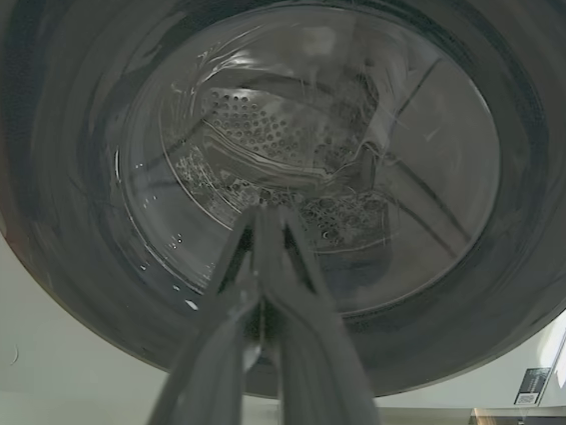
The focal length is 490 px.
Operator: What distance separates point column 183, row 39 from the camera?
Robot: 0.334 m
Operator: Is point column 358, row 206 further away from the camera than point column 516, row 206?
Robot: yes
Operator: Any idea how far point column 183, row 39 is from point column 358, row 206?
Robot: 0.209 m
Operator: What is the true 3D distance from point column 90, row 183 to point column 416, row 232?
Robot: 0.277 m
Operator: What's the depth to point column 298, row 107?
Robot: 0.394 m
